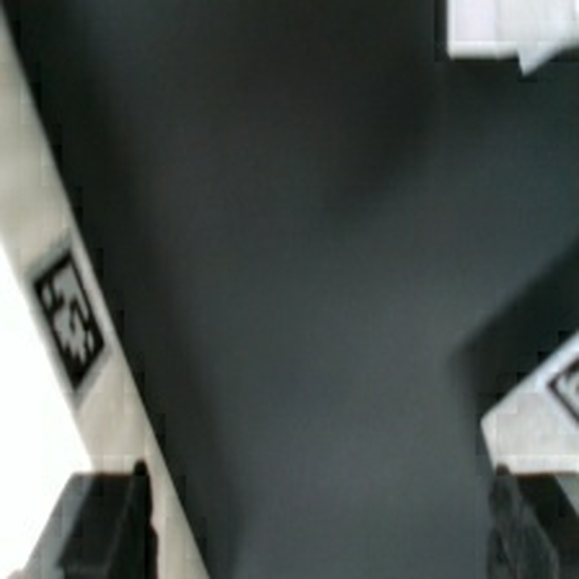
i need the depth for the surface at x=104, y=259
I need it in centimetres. It's roughly 13.2 cm from the lens.
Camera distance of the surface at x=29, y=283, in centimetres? Roughly 10.5 cm from the viewpoint.
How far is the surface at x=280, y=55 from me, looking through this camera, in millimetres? Approximately 123 mm.
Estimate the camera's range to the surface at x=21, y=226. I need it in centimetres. 10.7 cm.
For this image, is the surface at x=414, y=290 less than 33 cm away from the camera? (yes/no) yes
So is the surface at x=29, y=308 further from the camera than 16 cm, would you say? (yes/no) no
